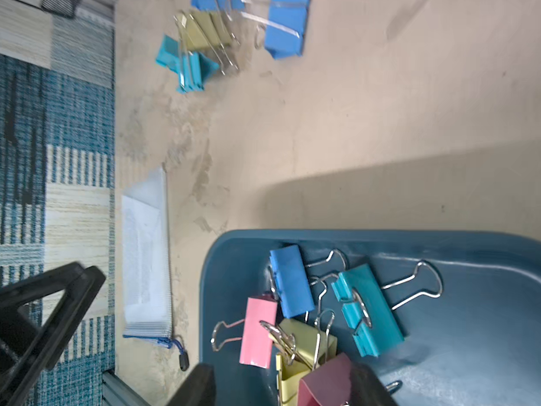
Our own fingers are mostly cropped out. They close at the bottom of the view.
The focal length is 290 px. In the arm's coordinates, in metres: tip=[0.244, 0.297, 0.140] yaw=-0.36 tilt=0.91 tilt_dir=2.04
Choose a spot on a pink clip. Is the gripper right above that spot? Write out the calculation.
Pink clip: at (325, 384)
Where the gripper would land: (419, 319)
Error right in the picture ≈ -0.047 m
Error up in the picture ≈ -0.039 m
Picture right, in the arm's axes = (cos(yaw), sin(yaw)) = (cos(-0.36), sin(-0.36)) = (0.936, -0.352)
Picture up, in the arm's axes = (-sin(yaw), cos(yaw)) = (0.352, 0.936)
Move = error right × picture right + error up × picture up = -0.047 × (0.936, -0.352) + (-0.039) × (0.352, 0.936) = (-0.058, -0.020) m
Goal = tip + move = (0.244, 0.297) + (-0.058, -0.020) = (0.186, 0.277) m
Distance to move = √((-0.058)² + (-0.020)²) = 0.061 m
Lined up (within 0.02 m)? 0.061 ≥ 0.02, so no
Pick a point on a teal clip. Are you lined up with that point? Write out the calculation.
Teal clip: at (368, 316)
Where the gripper would land: (419, 319)
Error right in the picture ≈ -0.022 m
Error up in the picture ≈ 0.002 m
Picture right, in the arm's axes = (cos(yaw), sin(yaw)) = (cos(-0.36), sin(-0.36)) = (0.936, -0.352)
Picture up, in the arm's axes = (-sin(yaw), cos(yaw)) = (0.352, 0.936)
Move = error right × picture right + error up × picture up = -0.022 × (0.936, -0.352) + 0.002 × (0.352, 0.936) = (-0.020, 0.010) m
Goal = tip + move = (0.244, 0.297) + (-0.020, 0.010) = (0.224, 0.307) m
Distance to move = √((-0.020)² + 0.010²) = 0.022 m
Lined up (within 0.02 m)? 0.022 ≥ 0.02, so no
